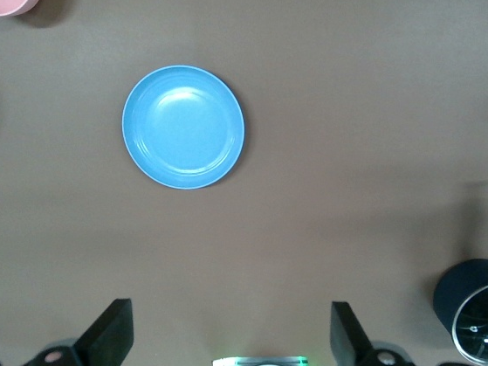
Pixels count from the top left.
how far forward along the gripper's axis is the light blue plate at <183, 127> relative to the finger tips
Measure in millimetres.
About 417 mm

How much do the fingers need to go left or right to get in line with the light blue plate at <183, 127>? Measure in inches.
Left 4.2 in

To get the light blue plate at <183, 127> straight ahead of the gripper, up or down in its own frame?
Up

